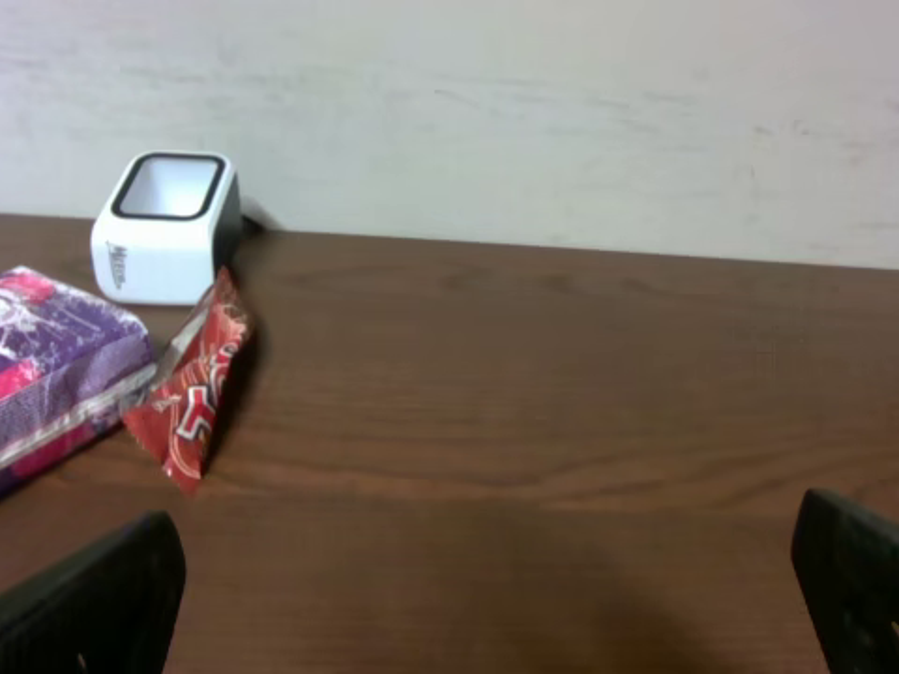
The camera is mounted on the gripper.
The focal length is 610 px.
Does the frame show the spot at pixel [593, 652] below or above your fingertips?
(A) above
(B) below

(B) below

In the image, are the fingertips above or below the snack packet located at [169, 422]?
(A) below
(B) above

(A) below

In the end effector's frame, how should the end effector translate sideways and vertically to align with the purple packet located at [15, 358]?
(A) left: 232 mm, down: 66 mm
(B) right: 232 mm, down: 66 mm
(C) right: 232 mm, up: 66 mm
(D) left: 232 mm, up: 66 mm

(A) left: 232 mm, down: 66 mm

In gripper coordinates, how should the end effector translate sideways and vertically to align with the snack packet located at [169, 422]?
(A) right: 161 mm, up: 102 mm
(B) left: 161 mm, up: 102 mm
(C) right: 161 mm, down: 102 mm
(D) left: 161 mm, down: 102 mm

(D) left: 161 mm, down: 102 mm

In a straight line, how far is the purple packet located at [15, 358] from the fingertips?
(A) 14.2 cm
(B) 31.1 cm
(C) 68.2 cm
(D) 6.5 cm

(B) 31.1 cm

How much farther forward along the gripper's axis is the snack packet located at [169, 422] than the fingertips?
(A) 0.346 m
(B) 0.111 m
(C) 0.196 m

(C) 0.196 m

